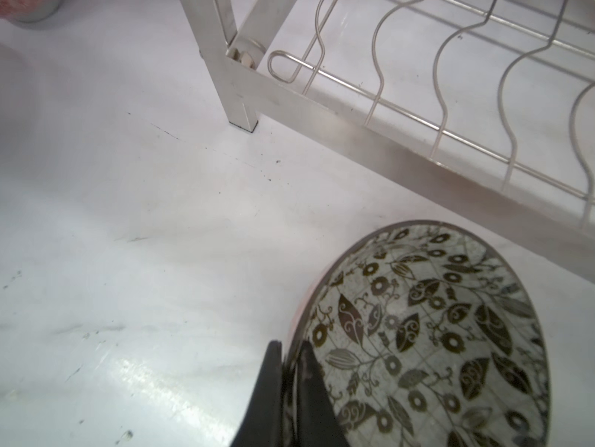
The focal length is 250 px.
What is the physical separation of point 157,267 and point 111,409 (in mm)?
79

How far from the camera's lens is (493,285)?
4.61 inches

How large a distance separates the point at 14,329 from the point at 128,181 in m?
0.111

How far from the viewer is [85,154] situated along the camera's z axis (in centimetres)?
17.3

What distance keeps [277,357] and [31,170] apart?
0.722 feet

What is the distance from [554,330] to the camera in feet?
0.523

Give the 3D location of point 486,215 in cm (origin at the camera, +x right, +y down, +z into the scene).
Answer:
(8.5, -0.4, 11.7)

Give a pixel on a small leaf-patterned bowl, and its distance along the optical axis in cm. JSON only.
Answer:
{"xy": [421, 340], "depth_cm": 14.3}

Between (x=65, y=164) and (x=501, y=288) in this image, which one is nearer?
(x=501, y=288)

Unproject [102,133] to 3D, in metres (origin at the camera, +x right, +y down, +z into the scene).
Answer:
(-0.145, -0.062, 0.176)

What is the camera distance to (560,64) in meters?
0.184

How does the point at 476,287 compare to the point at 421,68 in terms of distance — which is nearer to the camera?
the point at 476,287

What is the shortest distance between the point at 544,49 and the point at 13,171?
1.307ft

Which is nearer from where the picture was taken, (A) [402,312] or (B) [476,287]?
(B) [476,287]

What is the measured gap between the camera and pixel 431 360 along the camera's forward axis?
0.140 metres

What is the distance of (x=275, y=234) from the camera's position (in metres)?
0.166

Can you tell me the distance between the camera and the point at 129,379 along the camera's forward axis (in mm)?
150

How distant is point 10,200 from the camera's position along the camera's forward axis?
0.167 m
